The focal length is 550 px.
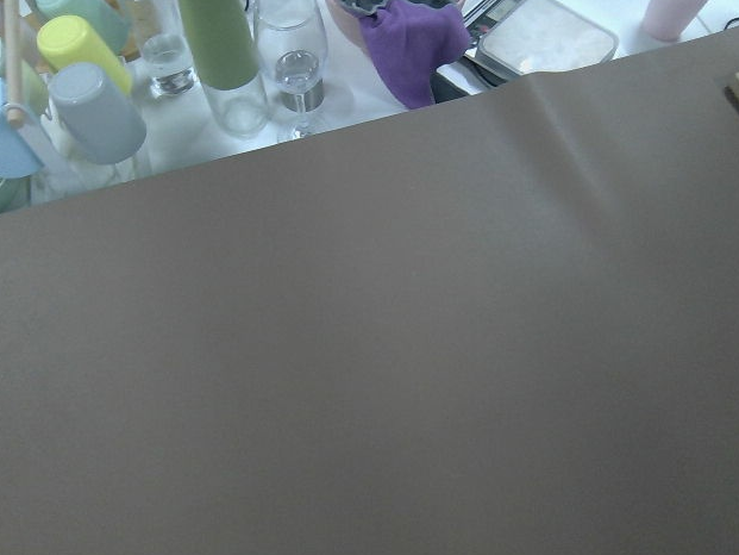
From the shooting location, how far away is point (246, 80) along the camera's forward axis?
0.63 m

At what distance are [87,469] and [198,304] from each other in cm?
16.0

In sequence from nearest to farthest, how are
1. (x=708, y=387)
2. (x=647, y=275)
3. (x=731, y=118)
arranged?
(x=708, y=387) < (x=647, y=275) < (x=731, y=118)

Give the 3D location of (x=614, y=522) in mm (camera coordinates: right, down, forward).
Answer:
(192, 191, 430)

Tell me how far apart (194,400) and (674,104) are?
1.889ft

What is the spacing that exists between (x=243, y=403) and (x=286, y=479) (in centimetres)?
7.3

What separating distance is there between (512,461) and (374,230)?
0.24m

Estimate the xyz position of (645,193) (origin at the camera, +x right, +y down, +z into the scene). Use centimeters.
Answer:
(27.7, -8.4, 55.3)

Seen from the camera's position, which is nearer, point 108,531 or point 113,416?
point 108,531

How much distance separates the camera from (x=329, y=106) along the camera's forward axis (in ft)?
2.38

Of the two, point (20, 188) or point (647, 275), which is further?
point (20, 188)

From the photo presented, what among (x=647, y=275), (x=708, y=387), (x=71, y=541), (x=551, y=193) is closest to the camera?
(x=71, y=541)

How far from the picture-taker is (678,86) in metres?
0.61

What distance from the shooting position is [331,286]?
51.2 cm

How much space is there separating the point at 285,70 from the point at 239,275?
22.6 cm

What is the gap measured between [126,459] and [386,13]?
1.776 ft

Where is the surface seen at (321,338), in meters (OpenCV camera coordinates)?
(-0.042, 0.055, 0.492)

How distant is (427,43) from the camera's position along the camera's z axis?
670 millimetres

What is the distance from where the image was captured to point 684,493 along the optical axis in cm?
43.8

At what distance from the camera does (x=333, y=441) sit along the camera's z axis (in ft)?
1.50

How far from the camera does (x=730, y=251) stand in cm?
52.6

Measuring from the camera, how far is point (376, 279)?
515 millimetres

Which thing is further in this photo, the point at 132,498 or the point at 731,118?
the point at 731,118
